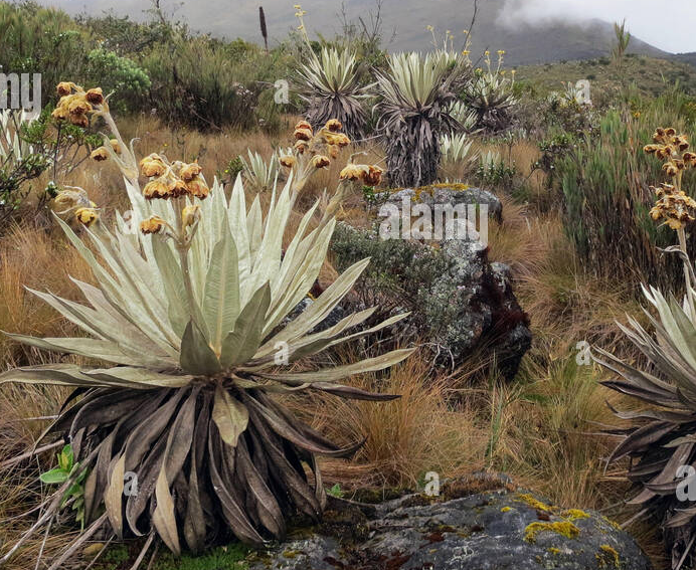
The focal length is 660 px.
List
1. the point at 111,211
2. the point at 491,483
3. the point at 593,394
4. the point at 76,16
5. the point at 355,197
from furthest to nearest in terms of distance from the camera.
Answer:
the point at 76,16 > the point at 355,197 > the point at 111,211 > the point at 593,394 > the point at 491,483

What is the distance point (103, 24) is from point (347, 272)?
15553mm

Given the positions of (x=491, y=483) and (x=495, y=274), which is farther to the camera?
(x=495, y=274)

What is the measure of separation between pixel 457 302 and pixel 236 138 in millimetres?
6567

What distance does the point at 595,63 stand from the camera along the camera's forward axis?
4162 cm

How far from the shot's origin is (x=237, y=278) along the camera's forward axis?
1.97 metres

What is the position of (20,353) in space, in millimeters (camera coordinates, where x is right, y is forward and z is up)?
(-1492, 3283, -313)

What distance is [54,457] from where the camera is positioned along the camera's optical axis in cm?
252

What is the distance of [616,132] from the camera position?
18.5ft

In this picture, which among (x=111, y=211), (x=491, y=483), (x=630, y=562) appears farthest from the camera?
(x=111, y=211)

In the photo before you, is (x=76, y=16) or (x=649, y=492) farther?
(x=76, y=16)

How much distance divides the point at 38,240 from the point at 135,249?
2411mm

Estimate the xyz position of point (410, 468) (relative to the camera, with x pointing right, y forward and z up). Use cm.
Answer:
(26, 261, -73)

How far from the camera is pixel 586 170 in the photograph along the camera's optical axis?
539 cm

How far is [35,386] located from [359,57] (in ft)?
36.5

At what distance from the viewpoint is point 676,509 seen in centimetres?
238

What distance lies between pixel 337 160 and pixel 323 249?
638 cm

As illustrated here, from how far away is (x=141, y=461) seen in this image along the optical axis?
2011 millimetres

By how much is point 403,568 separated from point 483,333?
7.34 feet

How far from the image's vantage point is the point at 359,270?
232 cm

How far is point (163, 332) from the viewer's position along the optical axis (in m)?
2.12

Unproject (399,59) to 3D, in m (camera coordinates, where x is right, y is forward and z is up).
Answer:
(0.65, 7.91, 2.74)

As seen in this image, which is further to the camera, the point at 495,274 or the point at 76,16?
the point at 76,16
